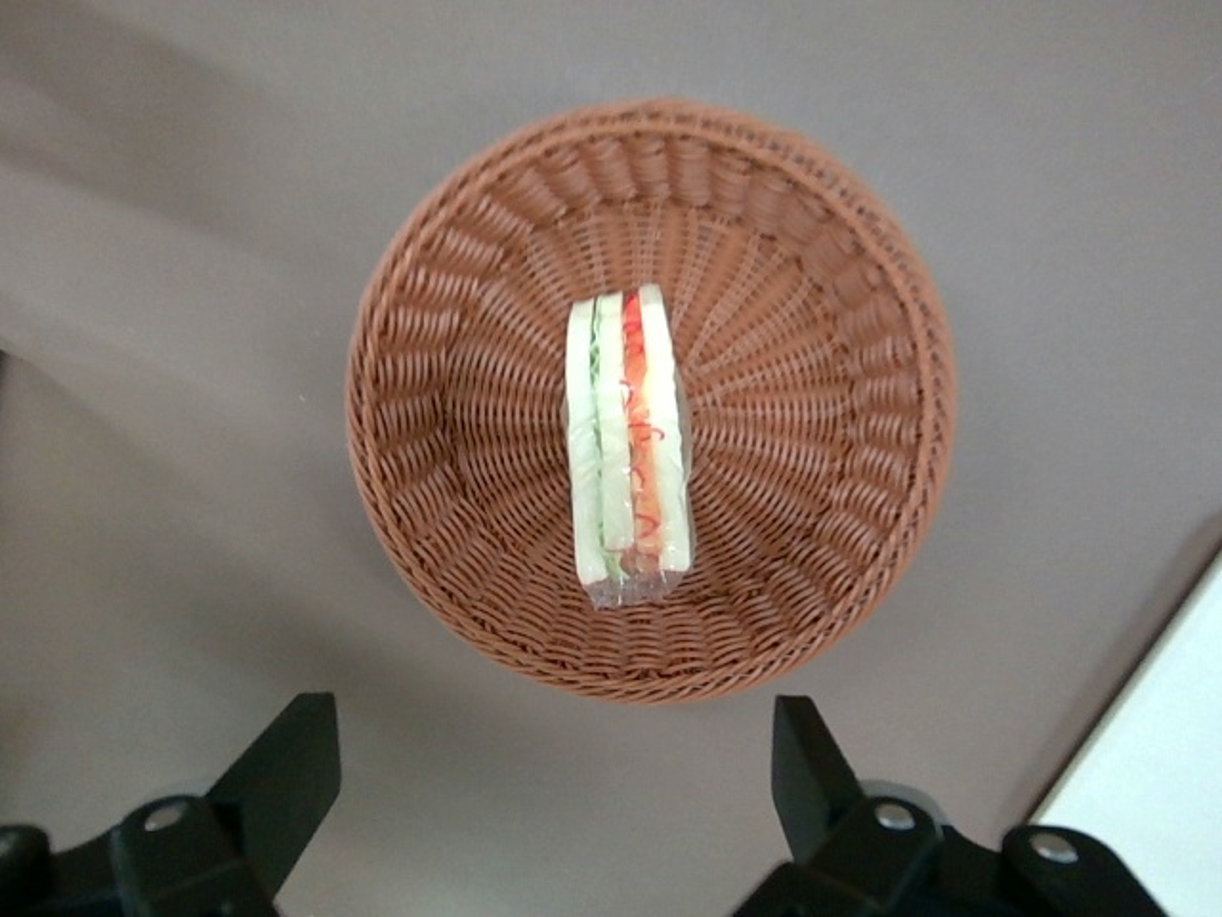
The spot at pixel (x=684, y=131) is 2 inches above the table.
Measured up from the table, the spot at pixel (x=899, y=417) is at 2 inches.
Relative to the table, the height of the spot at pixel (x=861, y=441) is 1 inch.
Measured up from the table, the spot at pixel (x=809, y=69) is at 0 inches.
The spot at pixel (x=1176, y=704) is 0 inches above the table.
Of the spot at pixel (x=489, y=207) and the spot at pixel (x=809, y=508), the spot at pixel (x=489, y=207) is higher.
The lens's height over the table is 16 inches.
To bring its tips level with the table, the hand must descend 10 inches.
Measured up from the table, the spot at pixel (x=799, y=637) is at 2 inches.
